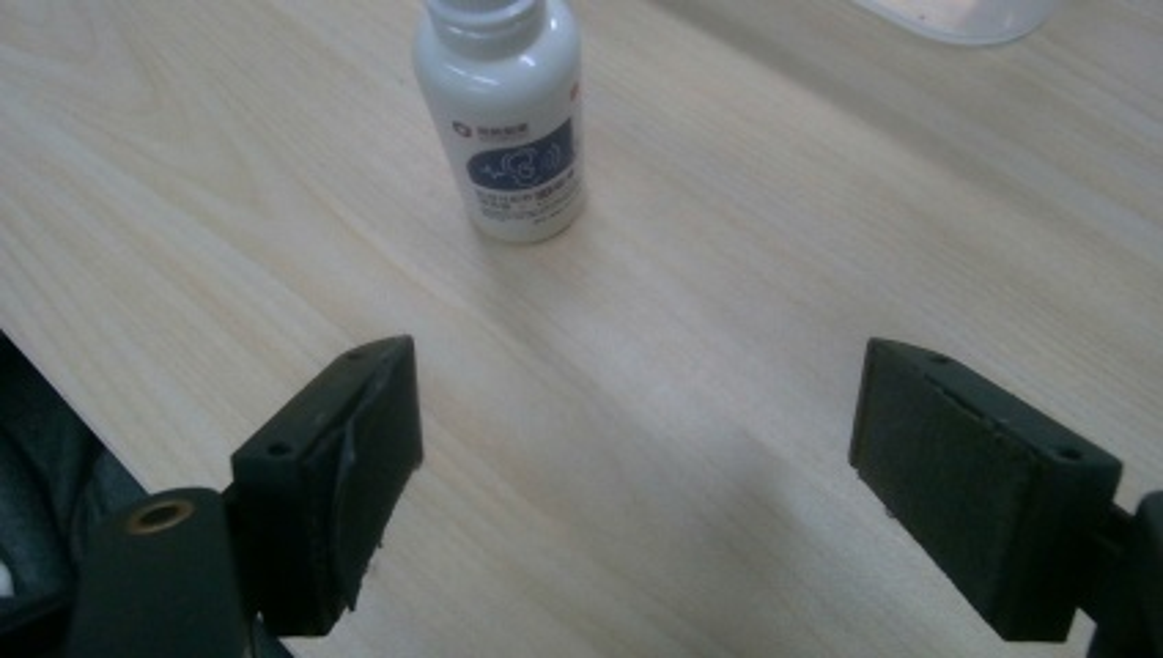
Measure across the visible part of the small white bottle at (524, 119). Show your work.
True size ~ 2.7 cm
Edges: (435, 121), (581, 118)
Size in the image = sqrt((581 - 435)**2 + (121 - 118)**2) = 146 px
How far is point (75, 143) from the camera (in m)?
0.16
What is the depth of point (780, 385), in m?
0.13
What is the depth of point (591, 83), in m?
0.16
